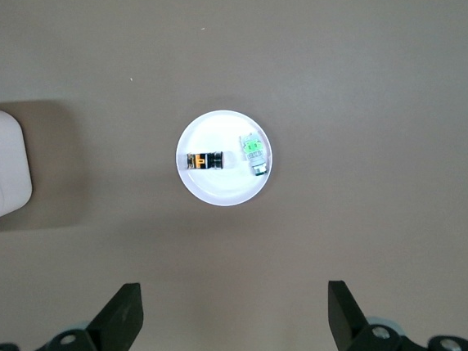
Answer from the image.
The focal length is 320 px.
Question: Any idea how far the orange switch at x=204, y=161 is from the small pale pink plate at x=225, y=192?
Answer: That's roughly 7.9 centimetres.

